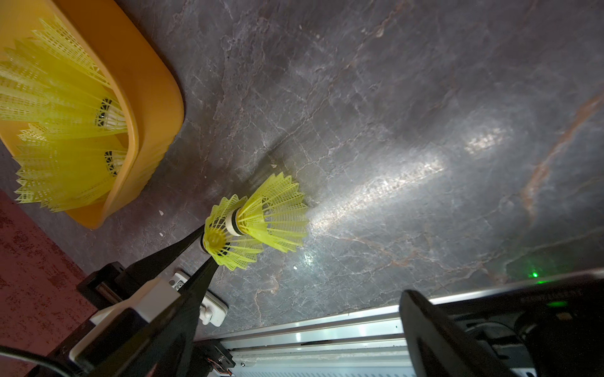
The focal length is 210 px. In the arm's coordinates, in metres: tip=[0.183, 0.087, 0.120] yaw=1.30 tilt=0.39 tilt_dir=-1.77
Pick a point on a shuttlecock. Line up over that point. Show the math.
Shuttlecock: pixel (233, 252)
Spot straight below the gripper: (348, 186)
Offset right in the picture ≈ -0.095 m
Offset up in the picture ≈ -0.064 m
Picture right, in the arm's axes = (cos(yaw), sin(yaw)) = (cos(1.30), sin(1.30)) = (0.267, 0.964)
Picture up, in the arm's axes = (-sin(yaw), cos(yaw)) = (-0.964, 0.267)
Move = offset right * picture right + offset up * picture up = -0.095 * (0.267, 0.964) + (-0.064) * (-0.964, 0.267) = (0.036, -0.109) m
Target = tip + move = (0.183, 0.087) + (0.036, -0.109) = (0.219, -0.022) m
Distance to move = sqrt(0.036^2 + (-0.109)^2) = 0.115 m
Lined up already (within 0.02 m)? 0.115 >= 0.02, so no
